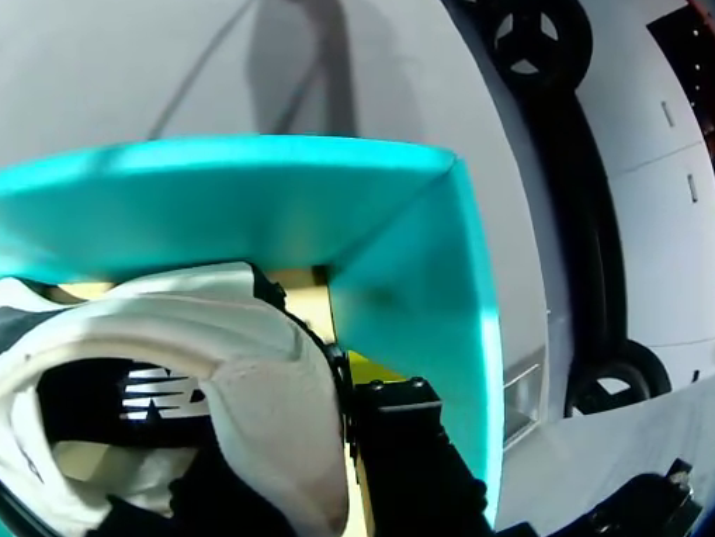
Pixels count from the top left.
which nearer point (365, 155) or point (311, 215)	Point (365, 155).
depth to point (156, 44)	16.7 cm.
point (152, 85)/point (181, 228) closer to camera	Point (181, 228).
Distance (point (492, 250), point (365, 155))	25.9 cm.
point (492, 250) camera range	29.1 cm.
